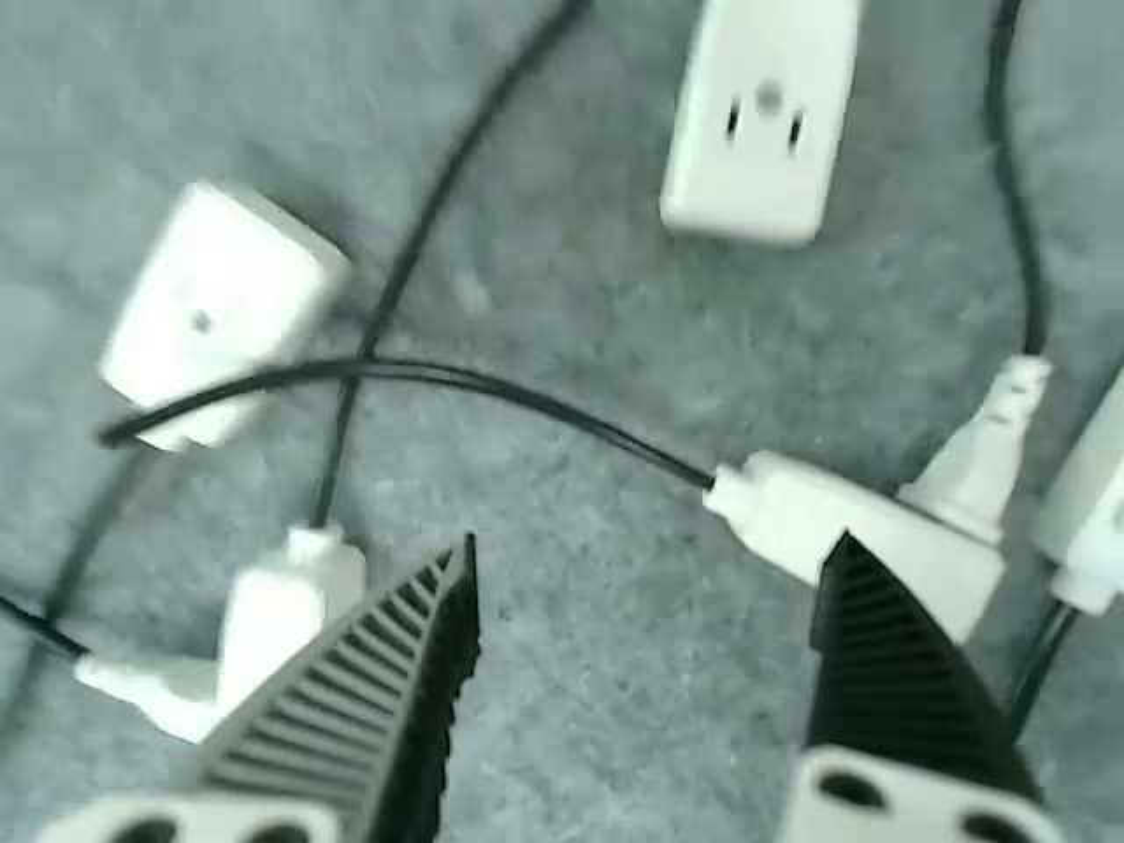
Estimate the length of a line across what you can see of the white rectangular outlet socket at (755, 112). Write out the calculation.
Physical size: about 3.1 cm
Endpoints: (679, 98), (842, 128)
Apparent size = sqrt((842 - 679)^2 + (128 - 98)^2) = 166 px
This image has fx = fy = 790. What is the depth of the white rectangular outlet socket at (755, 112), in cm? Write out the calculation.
Depth = focal length * physical size / apparent size = 790 * 3.1 / 166 = 14.8 cm
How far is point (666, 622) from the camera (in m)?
0.188
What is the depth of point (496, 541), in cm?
18.7
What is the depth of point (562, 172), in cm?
17.2
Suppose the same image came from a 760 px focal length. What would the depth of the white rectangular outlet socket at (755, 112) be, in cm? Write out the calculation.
Depth = focal length * physical size / apparent size = 760 * 3.1 / 166 = 14.2 cm
